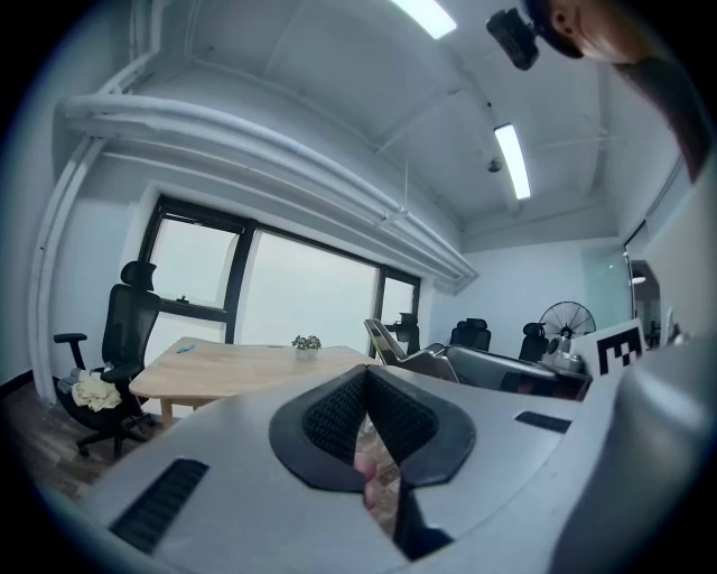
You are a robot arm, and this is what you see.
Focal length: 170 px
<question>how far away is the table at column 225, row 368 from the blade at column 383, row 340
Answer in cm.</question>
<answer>91.1</answer>
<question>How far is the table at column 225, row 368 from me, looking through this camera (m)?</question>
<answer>0.659</answer>
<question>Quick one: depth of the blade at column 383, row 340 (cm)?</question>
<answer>18.8</answer>
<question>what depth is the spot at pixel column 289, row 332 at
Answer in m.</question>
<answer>1.644</answer>
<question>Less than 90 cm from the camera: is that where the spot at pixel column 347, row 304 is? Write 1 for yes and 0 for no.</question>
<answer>0</answer>
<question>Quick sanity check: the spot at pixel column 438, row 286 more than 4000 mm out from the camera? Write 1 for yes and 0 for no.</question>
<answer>0</answer>
